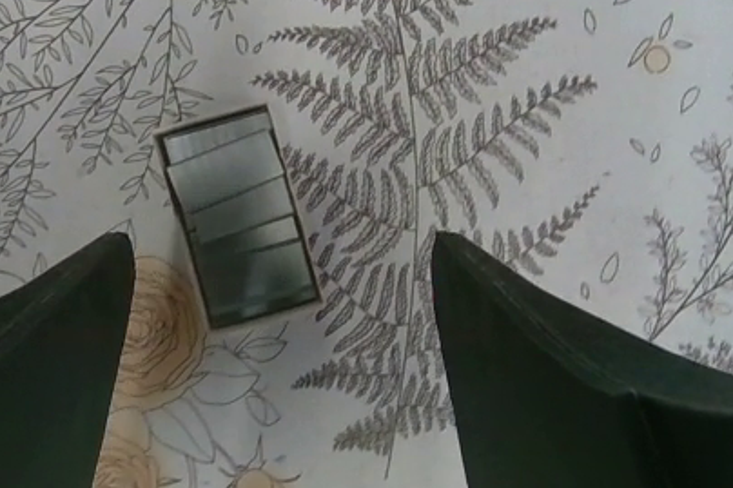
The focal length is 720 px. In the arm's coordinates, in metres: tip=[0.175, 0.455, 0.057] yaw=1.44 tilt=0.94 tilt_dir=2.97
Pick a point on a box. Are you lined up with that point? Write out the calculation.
Box: at (233, 195)
Spot straight below the gripper: (274, 243)
Error right in the picture ≈ -0.011 m
Error up in the picture ≈ 0.013 m
Picture right, in the arm's axes = (cos(yaw), sin(yaw)) = (cos(1.44), sin(1.44)) = (0.130, 0.991)
Picture up, in the arm's axes = (-sin(yaw), cos(yaw)) = (-0.991, 0.130)
Move = error right × picture right + error up × picture up = -0.011 × (0.130, 0.991) + 0.013 × (-0.991, 0.130) = (-0.014, -0.009) m
Goal = tip + move = (0.175, 0.455) + (-0.014, -0.009) = (0.161, 0.446) m
Length of the move = √((-0.014)² + (-0.009)²) = 0.017 m
Lined up (within 0.02 m)? 0.017 < 0.02, so yes
